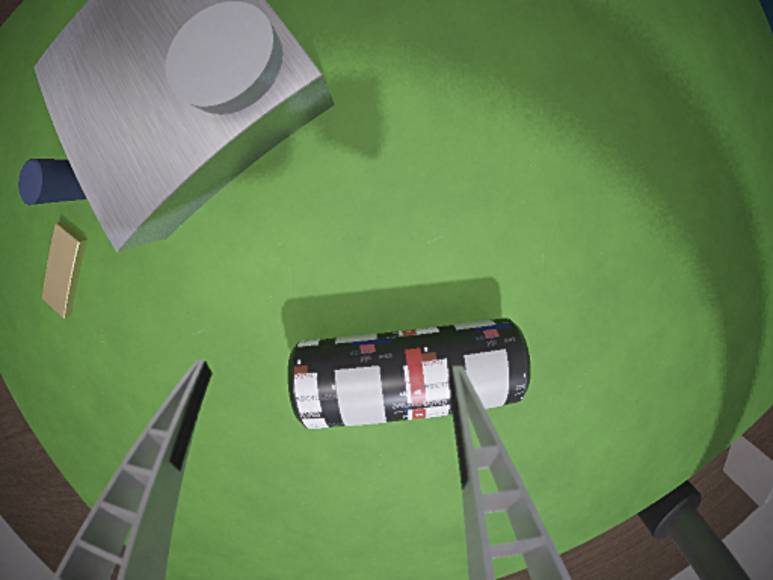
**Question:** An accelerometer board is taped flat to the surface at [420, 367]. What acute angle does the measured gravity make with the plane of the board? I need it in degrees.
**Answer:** 55

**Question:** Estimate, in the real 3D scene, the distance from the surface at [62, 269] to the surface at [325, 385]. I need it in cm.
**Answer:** 22.7

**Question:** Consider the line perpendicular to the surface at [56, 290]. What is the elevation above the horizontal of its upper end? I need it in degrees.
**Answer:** 90

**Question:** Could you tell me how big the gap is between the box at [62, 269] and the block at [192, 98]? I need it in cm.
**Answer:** 6.3

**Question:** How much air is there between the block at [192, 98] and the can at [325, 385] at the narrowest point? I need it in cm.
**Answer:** 10.3

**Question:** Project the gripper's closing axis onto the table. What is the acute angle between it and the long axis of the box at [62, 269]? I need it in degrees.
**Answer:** 59

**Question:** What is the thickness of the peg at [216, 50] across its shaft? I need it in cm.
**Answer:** 5.1

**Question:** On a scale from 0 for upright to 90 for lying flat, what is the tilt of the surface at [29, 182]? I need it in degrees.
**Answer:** 90

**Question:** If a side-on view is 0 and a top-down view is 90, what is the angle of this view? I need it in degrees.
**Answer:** 75

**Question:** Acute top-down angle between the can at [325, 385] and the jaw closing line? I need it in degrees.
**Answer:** 6

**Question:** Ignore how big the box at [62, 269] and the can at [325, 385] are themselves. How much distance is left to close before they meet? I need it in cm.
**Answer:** 18.3

